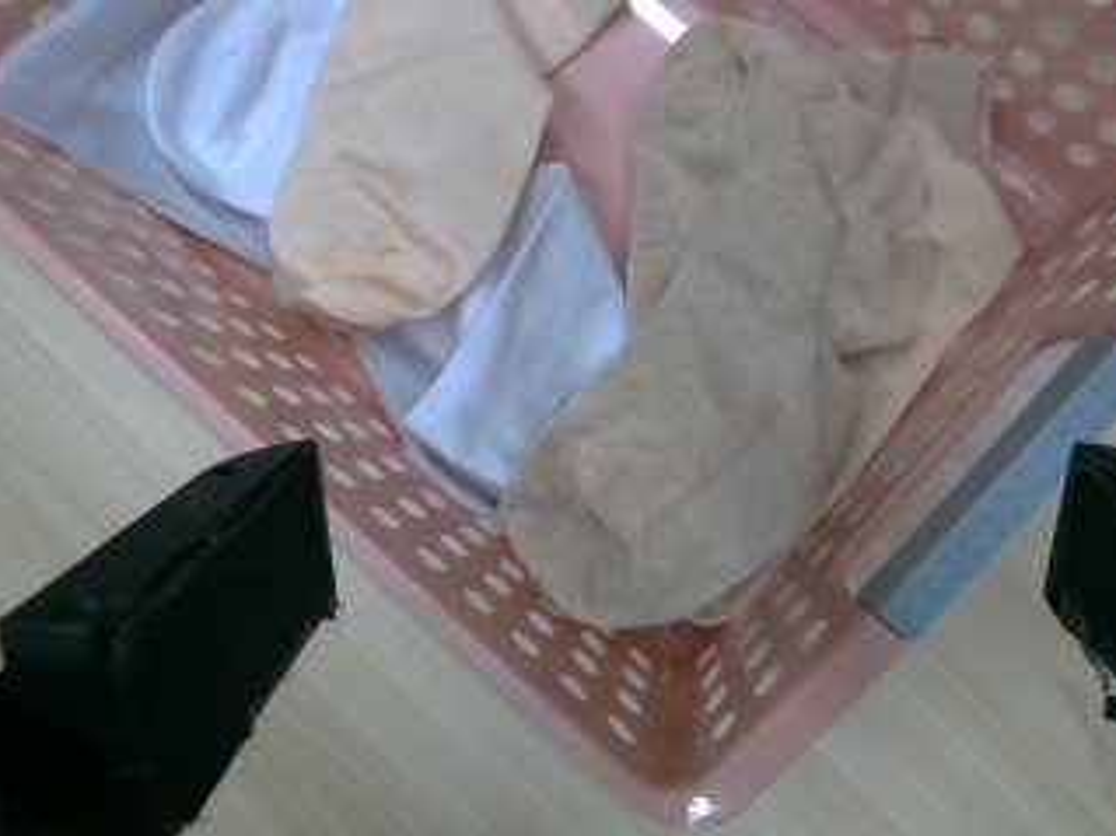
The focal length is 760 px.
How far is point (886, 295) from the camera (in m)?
0.23
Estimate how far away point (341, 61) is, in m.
0.24
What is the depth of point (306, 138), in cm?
23.7
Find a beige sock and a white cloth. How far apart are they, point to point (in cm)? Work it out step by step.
Beige sock: pixel (428, 96), depth: about 23.1 cm
White cloth: pixel (239, 54), depth: about 24.5 cm
Difference across the image: about 6.8 cm
Depth difference = 24.5 - 23.1 = 1.4 cm
Total distance = sqrt(difference across the image^2 + depth difference^2) = sqrt(6.8^2 + 1.4^2) = 6.9 cm
